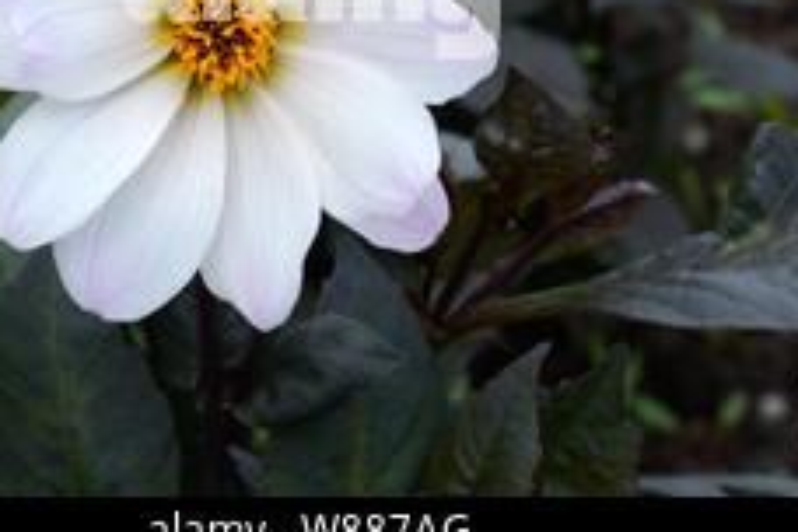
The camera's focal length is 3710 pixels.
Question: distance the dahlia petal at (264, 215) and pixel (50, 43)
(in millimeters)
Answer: 46 mm.

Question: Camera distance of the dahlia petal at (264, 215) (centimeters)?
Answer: 61.9 cm.

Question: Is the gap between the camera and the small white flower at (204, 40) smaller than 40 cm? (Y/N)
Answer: N.

